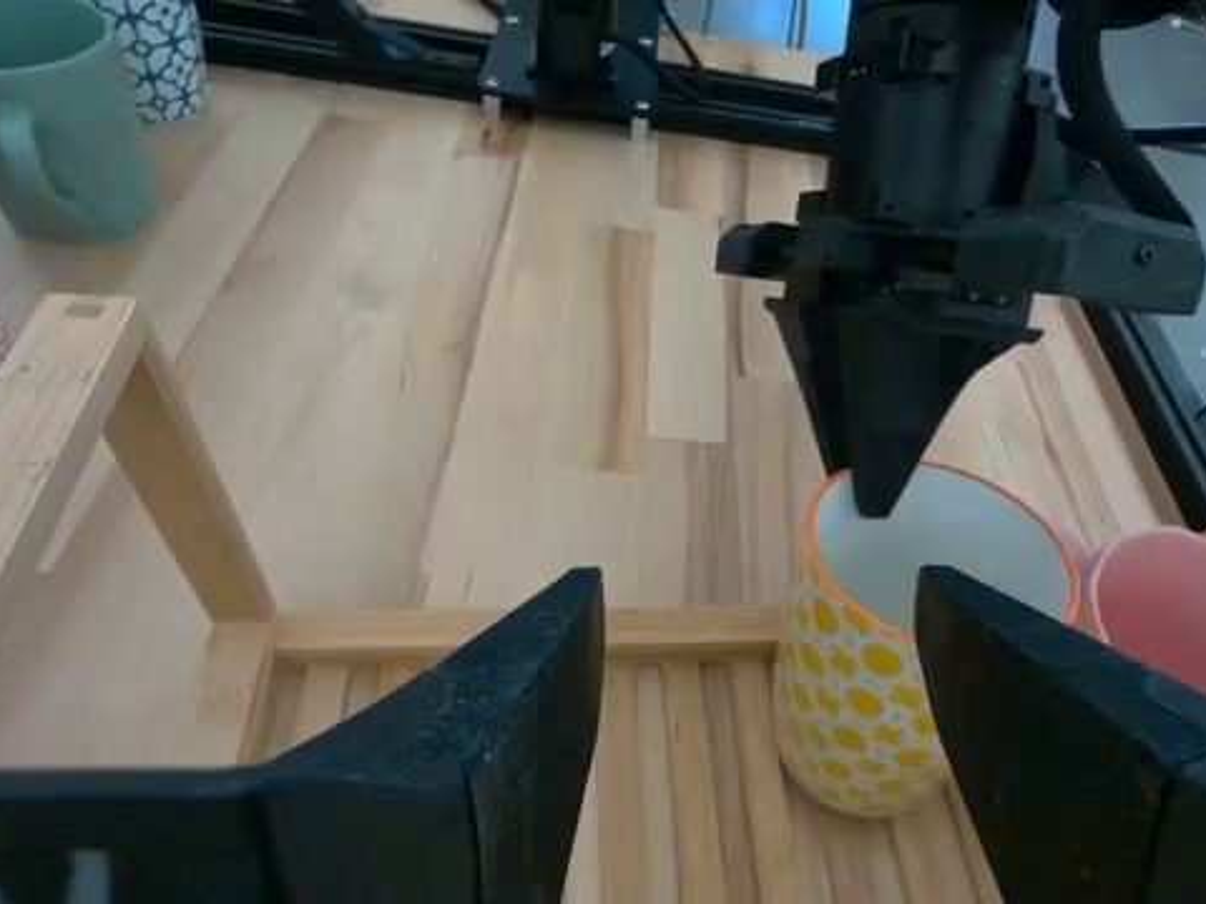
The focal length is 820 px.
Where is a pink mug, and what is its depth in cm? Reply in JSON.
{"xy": [1187, 603], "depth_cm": 29.7}
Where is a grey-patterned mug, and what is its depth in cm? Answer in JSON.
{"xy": [177, 89], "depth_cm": 50.1}
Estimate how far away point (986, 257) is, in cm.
20.1
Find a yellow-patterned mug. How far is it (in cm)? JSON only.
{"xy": [858, 739], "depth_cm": 26.9}
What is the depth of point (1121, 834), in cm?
6.4
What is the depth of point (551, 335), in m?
0.450
